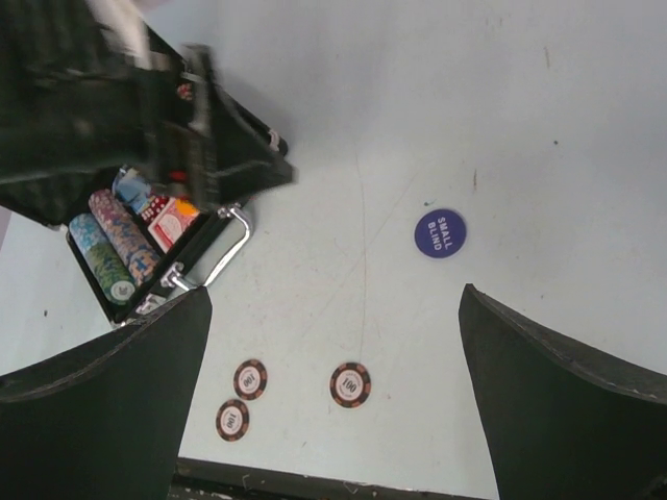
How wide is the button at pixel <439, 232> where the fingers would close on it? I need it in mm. 48 mm.
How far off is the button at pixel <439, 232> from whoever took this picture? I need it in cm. 41.8 cm.
